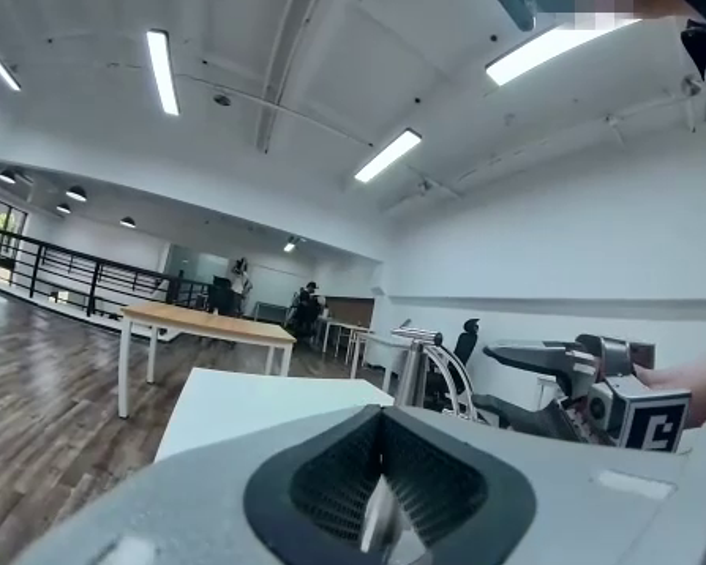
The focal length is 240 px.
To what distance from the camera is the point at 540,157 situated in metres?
2.004

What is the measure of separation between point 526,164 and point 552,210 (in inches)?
27.43

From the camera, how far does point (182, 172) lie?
3097 mm

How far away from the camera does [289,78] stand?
216.7 cm

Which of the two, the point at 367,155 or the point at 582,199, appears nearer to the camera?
the point at 582,199

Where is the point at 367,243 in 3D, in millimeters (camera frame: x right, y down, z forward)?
(259, -722, 4361)

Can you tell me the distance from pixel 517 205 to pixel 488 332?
60.38 inches

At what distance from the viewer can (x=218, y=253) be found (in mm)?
4767

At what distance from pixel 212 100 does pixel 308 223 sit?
237.8cm

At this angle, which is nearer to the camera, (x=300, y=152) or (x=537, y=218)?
(x=537, y=218)

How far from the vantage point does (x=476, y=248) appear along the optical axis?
2.794 meters

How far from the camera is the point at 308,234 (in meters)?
3.929

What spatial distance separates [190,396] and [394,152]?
8.630 feet

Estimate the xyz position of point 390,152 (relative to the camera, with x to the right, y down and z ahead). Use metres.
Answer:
(0.388, -1.406, 2.352)

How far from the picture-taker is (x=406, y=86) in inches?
79.46

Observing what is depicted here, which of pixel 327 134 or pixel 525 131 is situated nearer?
pixel 525 131

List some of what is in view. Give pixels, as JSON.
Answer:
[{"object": "black metal balustrade", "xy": [71, 273]}]

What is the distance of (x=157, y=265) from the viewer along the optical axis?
4380 millimetres
